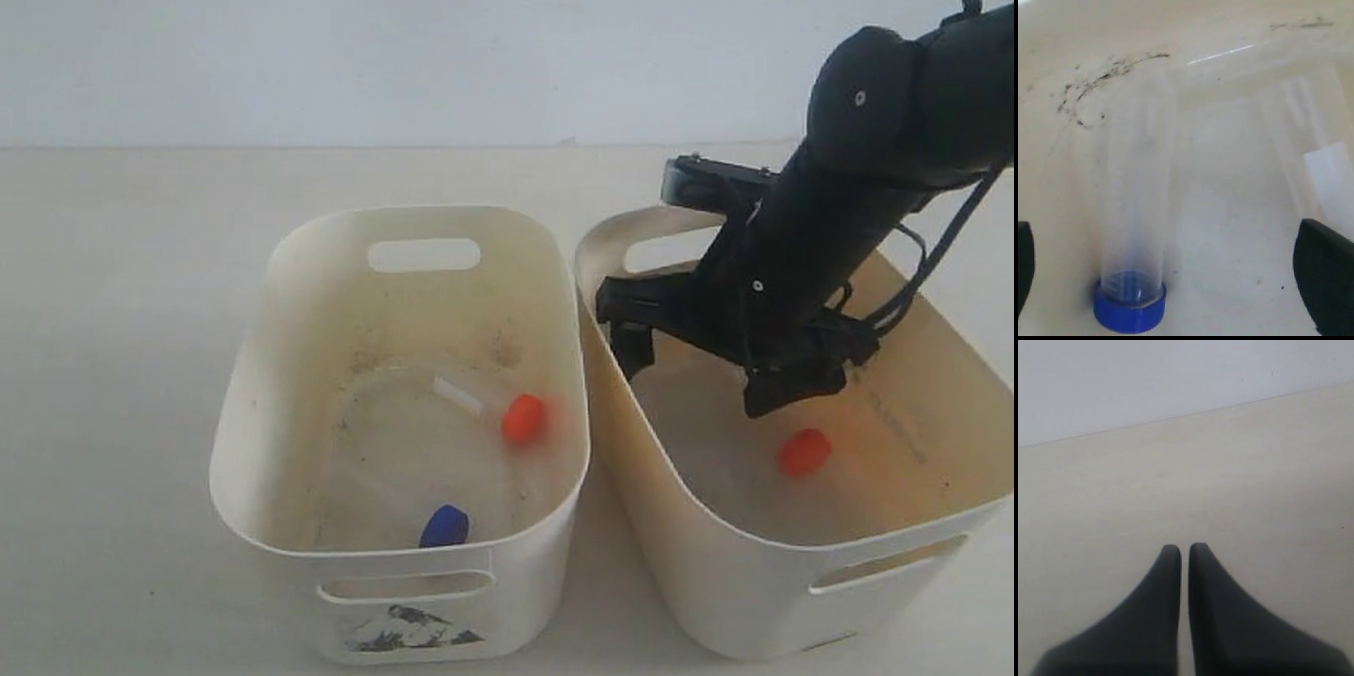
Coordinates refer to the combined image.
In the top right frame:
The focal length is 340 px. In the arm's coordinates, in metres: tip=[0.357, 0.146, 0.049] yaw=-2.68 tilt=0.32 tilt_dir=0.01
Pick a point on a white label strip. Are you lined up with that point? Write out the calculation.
White label strip: at (1335, 182)
Where the gripper would land: (1189, 204)
Gap right in the picture ≈ 0.060 m
Gap up in the picture ≈ 0.016 m
Picture right, in the arm's axes = (cos(yaw), sin(yaw)) = (cos(-2.68), sin(-2.68)) = (-0.895, -0.445)
Picture up, in the arm's axes = (-sin(yaw), cos(yaw)) = (0.445, -0.895)
Move = gap right · picture right + gap up · picture up = 0.060 · (-0.895, -0.445) + 0.016 · (0.445, -0.895) = (-0.047, -0.041) m
Goal = tip + move = (0.357, 0.146) + (-0.047, -0.041) = (0.310, 0.105) m
Distance to move = √((-0.047)² + (-0.041)²) = 0.062 m
Lined up (within 0.02 m)? 0.062 ≥ 0.02, so no
